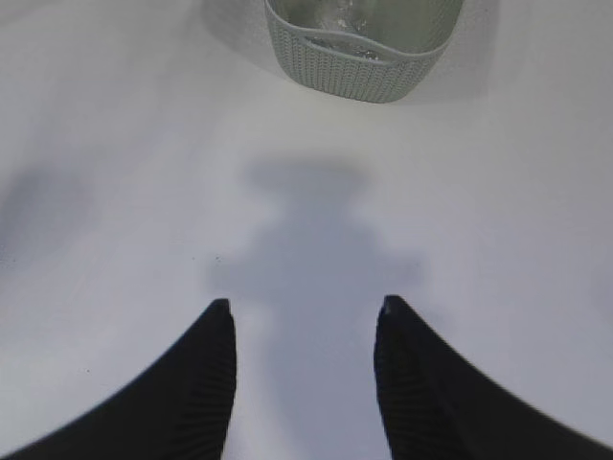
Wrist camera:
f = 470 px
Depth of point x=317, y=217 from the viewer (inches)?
15.4 inches

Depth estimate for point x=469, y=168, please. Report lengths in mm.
413 millimetres

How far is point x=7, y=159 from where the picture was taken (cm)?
39.5 centimetres

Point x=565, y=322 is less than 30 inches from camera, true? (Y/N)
Y

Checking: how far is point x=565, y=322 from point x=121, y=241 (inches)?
14.0 inches

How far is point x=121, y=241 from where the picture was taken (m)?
0.377 metres

